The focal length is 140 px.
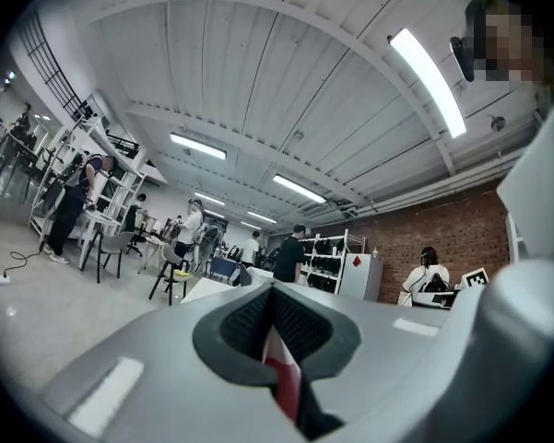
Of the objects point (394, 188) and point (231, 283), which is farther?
point (231, 283)

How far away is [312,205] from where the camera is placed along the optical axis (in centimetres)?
418.6

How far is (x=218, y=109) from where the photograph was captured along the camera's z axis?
1699 mm

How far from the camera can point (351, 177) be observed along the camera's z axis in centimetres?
251.6

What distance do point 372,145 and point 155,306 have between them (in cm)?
379.2

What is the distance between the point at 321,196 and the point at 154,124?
413.9 cm

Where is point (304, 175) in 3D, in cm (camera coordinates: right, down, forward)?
(53.5, -88.2, 255.0)

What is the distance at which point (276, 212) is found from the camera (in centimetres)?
524.1

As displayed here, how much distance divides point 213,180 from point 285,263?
3.706 meters

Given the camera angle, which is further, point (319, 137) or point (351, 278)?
point (351, 278)

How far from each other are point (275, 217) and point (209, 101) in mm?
4203

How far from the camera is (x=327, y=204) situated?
3410 mm

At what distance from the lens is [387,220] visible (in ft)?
8.418

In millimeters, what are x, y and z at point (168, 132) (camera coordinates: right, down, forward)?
(-2487, -2042, 2294)

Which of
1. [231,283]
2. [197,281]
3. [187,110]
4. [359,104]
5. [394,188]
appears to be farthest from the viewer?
[231,283]

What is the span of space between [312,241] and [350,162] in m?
2.318

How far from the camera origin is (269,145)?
7.508 ft

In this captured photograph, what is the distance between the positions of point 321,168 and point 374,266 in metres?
2.071

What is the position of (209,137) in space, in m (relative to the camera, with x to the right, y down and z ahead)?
(-1.369, -1.716, 2.375)

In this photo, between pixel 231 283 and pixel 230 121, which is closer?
pixel 230 121

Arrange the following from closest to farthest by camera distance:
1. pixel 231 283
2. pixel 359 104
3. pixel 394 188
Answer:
1. pixel 359 104
2. pixel 394 188
3. pixel 231 283

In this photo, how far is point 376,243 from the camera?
8.713ft

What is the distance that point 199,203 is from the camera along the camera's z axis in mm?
2519
